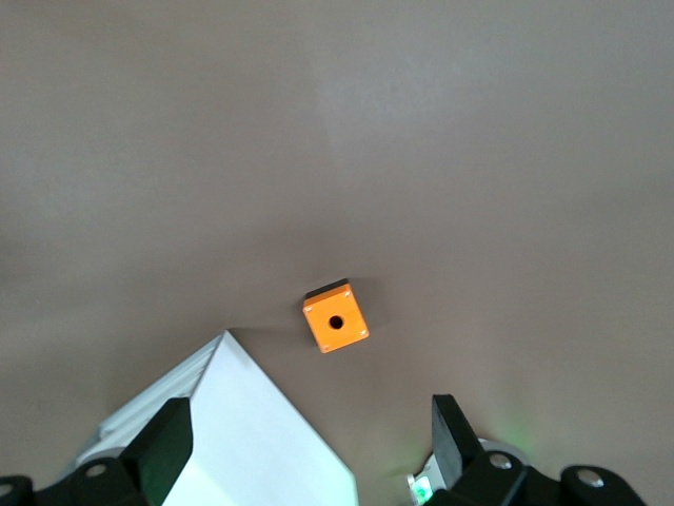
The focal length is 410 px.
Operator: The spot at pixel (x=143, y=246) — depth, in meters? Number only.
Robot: 0.619
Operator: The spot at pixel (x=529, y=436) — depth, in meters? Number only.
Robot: 0.709
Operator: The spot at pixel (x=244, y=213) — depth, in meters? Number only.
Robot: 0.610
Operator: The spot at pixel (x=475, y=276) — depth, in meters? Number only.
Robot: 0.637
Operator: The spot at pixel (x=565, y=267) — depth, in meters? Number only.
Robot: 0.635
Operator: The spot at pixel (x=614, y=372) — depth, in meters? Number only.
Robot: 0.681
